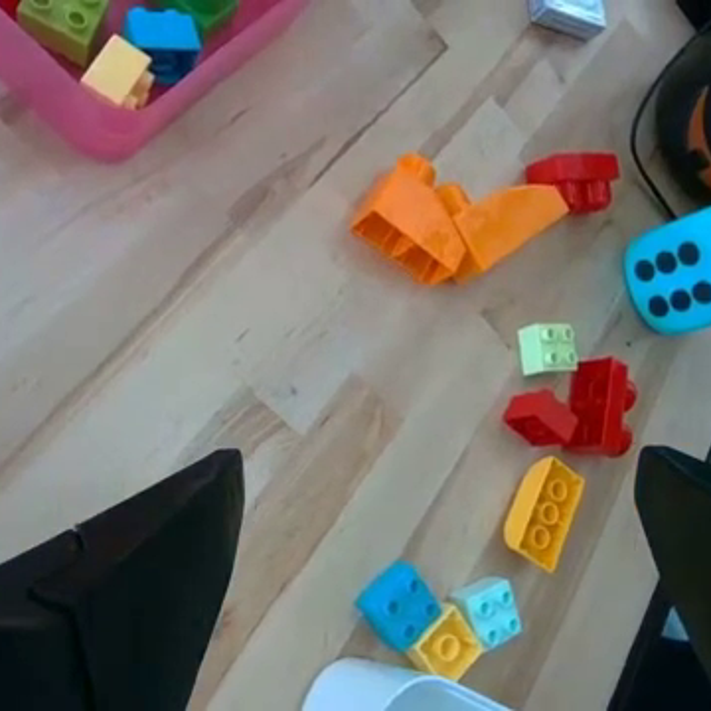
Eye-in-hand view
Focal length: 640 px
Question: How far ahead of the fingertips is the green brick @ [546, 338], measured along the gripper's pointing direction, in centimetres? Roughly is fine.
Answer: 30

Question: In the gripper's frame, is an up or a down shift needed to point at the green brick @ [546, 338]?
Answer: down

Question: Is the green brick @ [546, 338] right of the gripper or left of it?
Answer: right

